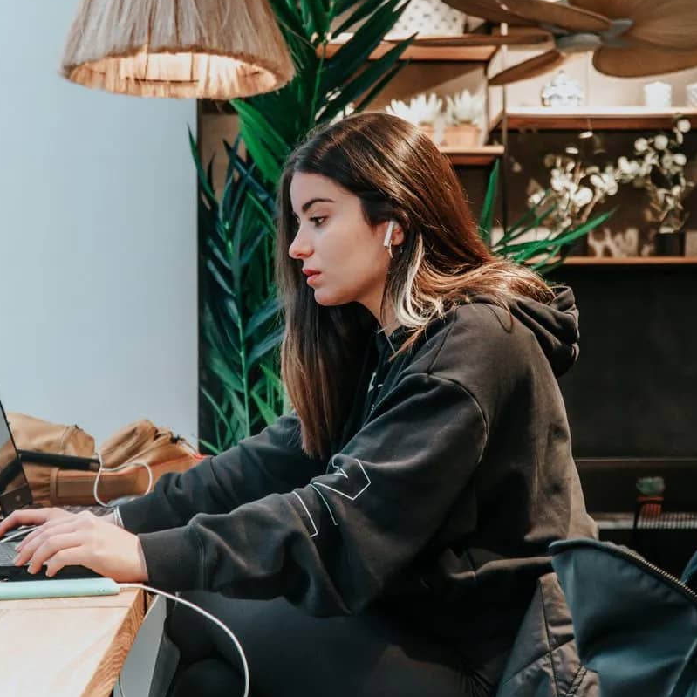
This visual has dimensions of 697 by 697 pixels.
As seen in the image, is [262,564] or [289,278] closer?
[262,564]

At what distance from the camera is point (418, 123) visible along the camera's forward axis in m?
4.11

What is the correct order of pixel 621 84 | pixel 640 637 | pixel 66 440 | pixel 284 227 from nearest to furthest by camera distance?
pixel 640 637
pixel 284 227
pixel 66 440
pixel 621 84

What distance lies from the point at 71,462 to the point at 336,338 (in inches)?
29.4

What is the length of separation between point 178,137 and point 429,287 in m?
2.17

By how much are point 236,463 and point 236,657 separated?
41 centimetres

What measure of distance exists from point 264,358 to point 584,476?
209 centimetres

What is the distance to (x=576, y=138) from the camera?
4.82 m

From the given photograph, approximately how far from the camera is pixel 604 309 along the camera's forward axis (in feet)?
16.0

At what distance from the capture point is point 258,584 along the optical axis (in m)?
1.22

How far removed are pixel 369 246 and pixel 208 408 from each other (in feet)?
6.72

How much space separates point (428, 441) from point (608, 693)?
1.64 feet

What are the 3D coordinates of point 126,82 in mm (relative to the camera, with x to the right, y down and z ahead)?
(-419, -503, 2020)

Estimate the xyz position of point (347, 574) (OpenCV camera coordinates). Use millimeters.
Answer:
(-1, 261, 1230)

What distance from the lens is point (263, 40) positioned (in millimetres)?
1792

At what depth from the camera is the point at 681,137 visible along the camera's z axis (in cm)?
461

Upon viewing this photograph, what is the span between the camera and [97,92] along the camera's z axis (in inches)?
135

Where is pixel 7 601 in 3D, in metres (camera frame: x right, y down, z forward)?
(-0.38, 0.28, 1.17)

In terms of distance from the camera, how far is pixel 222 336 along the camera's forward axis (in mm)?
3169

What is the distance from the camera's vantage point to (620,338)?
16.0 feet

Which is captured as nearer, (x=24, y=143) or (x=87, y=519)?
(x=87, y=519)

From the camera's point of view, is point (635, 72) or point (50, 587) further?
point (635, 72)

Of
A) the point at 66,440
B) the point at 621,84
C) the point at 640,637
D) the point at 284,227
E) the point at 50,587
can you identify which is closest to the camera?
the point at 640,637
